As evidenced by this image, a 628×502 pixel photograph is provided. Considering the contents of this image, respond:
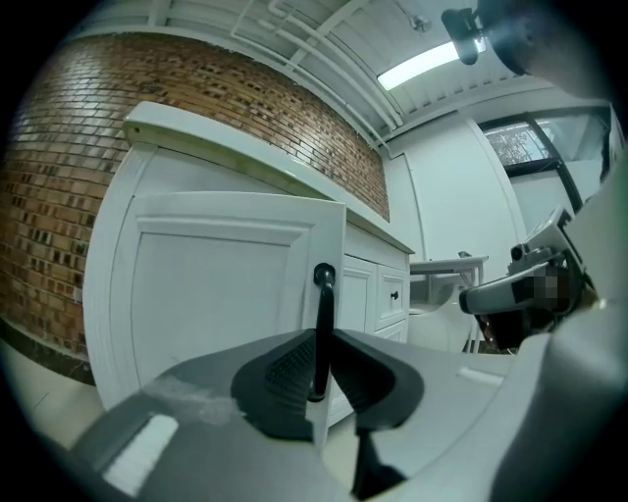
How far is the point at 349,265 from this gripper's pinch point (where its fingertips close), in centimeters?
27.2

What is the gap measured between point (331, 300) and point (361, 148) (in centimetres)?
189.5

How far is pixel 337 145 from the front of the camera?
116.0 centimetres

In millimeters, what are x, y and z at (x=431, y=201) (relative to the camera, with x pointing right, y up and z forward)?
(1201, 552, 1291)

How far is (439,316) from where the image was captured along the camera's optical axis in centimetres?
71.5

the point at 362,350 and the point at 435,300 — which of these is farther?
the point at 435,300

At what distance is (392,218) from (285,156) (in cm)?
169.6

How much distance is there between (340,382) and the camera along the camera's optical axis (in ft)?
0.258

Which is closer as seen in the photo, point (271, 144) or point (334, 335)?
point (334, 335)

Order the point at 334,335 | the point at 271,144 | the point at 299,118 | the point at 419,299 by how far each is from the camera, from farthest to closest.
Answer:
the point at 419,299
the point at 299,118
the point at 271,144
the point at 334,335

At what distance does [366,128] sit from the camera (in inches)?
61.27

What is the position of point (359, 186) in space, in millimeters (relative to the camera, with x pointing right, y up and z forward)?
(397, 631, 1296)

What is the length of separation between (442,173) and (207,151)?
1984mm

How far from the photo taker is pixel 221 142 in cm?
16.2

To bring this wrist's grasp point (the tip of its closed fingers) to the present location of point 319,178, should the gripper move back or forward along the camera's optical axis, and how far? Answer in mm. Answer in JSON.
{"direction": "forward", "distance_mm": 172}

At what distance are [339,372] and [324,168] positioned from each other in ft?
3.874

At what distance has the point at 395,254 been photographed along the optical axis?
1.891ft

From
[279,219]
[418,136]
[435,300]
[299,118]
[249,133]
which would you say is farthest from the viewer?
[418,136]

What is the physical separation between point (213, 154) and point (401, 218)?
1.774 m

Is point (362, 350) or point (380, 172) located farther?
point (380, 172)

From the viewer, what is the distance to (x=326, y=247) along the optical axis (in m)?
0.126

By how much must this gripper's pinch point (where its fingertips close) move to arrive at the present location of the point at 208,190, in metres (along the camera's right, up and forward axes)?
(-0.173, 0.149, 0.076)

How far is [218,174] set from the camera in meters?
0.195

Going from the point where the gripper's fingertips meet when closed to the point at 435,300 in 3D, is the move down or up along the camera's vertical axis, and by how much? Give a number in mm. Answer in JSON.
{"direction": "down", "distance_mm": 380}

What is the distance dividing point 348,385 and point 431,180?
195.7cm

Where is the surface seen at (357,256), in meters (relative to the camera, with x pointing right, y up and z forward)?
(0.111, -0.008, 0.400)

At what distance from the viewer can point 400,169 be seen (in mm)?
1592
